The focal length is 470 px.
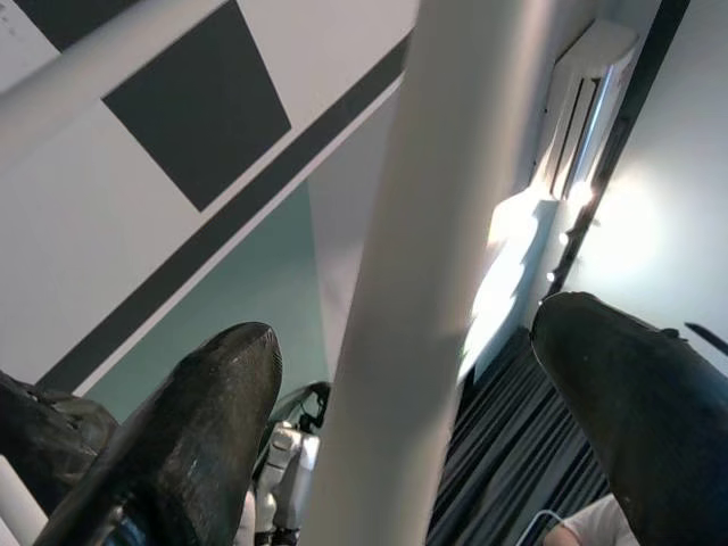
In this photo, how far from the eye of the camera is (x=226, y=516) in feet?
0.23

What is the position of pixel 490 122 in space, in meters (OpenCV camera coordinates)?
(0.027, -0.034, 0.108)

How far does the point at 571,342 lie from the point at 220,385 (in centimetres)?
6.3

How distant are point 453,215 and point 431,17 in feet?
0.16

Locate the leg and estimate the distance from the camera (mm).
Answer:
(444, 228), 107 mm

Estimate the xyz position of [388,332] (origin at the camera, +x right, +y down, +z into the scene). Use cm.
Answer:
(0.4, 1.4, 10.8)

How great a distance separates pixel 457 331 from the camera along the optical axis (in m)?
0.11

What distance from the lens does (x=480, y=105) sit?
0.11 m

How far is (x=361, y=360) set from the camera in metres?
0.11

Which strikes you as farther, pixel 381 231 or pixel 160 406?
pixel 381 231

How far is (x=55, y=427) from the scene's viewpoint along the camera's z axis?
476mm

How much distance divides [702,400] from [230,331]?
0.259ft

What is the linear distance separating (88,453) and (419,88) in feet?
1.73

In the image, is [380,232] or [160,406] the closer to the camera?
[160,406]

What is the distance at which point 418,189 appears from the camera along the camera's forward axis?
0.357 feet

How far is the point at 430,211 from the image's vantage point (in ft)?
0.35

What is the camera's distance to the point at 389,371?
0.354ft
